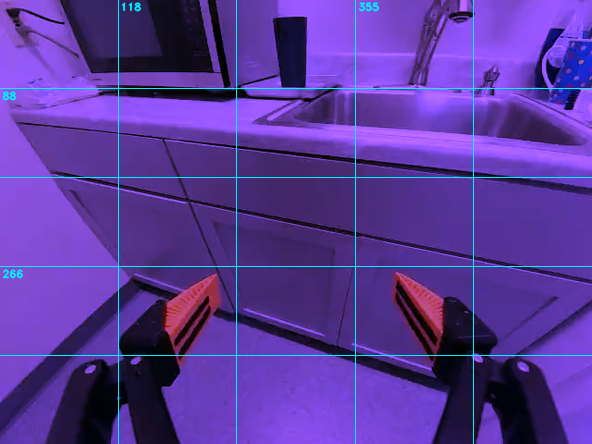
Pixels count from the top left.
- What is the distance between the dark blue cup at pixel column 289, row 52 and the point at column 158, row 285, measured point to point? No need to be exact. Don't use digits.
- one hundred seven centimetres
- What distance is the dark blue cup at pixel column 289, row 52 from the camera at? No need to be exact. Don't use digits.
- fifty-seven centimetres
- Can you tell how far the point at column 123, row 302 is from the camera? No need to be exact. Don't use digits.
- one hundred eight centimetres
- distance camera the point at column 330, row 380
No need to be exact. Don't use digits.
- eighty-two centimetres
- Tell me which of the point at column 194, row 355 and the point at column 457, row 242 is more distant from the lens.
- the point at column 194, row 355
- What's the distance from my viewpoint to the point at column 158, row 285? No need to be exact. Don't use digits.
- one hundred two centimetres
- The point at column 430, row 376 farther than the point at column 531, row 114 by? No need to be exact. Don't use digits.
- thirty-one centimetres
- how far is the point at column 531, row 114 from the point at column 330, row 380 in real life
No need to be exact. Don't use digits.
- one hundred centimetres
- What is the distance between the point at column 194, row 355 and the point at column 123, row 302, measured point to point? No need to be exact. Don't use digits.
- fifty-two centimetres
